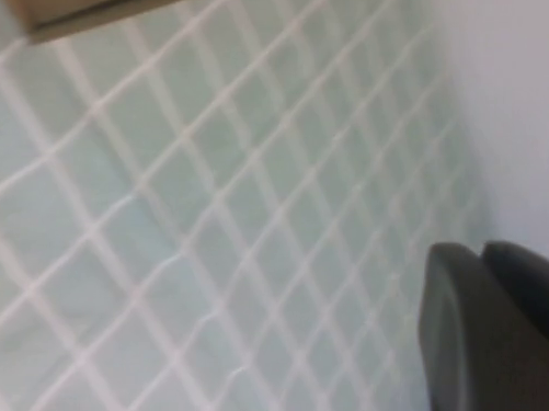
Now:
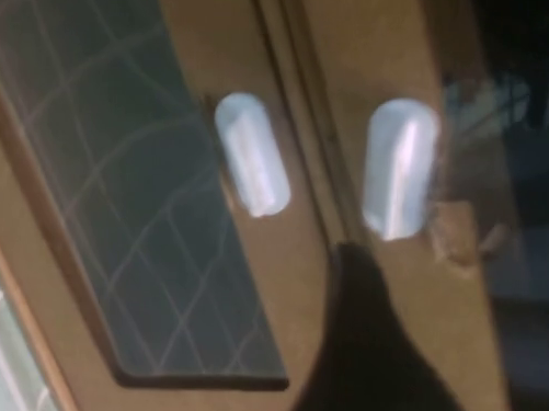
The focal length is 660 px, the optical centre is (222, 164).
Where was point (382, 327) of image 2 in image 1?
on the gripper
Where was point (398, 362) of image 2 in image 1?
on the gripper
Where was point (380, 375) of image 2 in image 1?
on the gripper
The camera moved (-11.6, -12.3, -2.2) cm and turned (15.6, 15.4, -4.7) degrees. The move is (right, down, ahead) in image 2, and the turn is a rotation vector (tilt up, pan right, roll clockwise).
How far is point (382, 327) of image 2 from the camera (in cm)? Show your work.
In image 1: it moves with the camera, so can't triangulate
Depth ≈ 8.1 cm
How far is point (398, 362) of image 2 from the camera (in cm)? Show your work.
In image 1: it moves with the camera, so can't triangulate
Depth ≈ 7.0 cm
